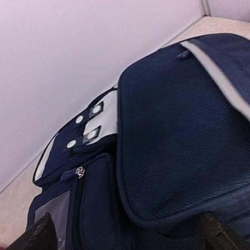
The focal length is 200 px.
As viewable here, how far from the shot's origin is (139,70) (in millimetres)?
242

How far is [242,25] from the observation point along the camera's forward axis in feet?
1.766

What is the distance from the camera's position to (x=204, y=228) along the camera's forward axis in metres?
0.092

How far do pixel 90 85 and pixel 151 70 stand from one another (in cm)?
36.5

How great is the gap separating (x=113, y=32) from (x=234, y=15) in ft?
1.669

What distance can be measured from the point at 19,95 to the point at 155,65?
1.242 ft

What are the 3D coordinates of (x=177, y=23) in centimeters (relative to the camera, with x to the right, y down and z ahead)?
(19.4, -38.1, 65.3)

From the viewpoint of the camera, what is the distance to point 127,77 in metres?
0.246

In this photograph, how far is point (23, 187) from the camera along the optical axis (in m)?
0.457

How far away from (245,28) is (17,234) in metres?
0.887

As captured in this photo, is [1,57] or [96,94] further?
[96,94]

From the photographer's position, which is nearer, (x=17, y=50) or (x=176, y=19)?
(x=17, y=50)

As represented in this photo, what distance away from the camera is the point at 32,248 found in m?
0.067

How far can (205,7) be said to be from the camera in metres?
0.687

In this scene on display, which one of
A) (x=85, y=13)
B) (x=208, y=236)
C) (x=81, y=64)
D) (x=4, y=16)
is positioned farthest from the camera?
(x=81, y=64)

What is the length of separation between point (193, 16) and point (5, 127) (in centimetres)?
78.3

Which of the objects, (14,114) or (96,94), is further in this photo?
(96,94)

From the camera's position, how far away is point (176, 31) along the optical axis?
669 millimetres

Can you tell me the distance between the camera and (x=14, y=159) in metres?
0.506

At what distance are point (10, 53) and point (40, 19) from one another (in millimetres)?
111

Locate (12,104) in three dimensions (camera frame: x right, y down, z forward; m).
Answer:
(-0.288, -0.053, 0.448)

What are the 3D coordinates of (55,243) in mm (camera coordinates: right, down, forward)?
(-39, 66, 91)

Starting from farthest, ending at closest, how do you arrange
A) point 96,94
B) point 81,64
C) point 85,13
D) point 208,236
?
point 96,94, point 81,64, point 85,13, point 208,236
